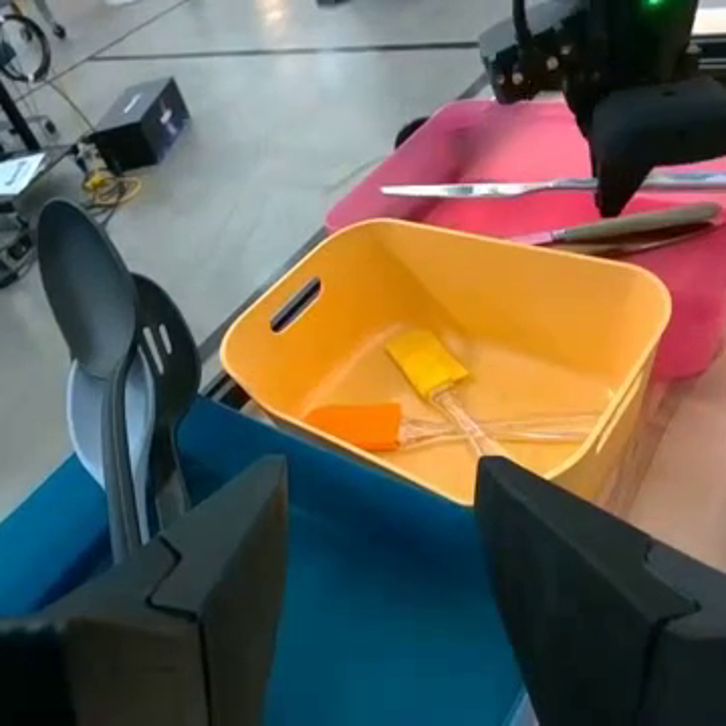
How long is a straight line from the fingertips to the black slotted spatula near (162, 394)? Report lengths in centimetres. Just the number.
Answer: 25.0
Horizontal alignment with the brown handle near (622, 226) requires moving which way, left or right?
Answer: right
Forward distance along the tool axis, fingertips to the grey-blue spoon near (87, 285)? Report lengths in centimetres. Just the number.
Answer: 23.6
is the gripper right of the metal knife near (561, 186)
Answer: Nope
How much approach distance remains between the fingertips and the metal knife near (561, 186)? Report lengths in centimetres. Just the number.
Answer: 38.5
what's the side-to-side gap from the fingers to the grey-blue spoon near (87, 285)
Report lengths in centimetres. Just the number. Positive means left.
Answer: 13.4
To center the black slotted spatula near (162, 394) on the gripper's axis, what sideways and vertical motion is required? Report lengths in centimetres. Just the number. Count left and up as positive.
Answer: 9.5, -7.3
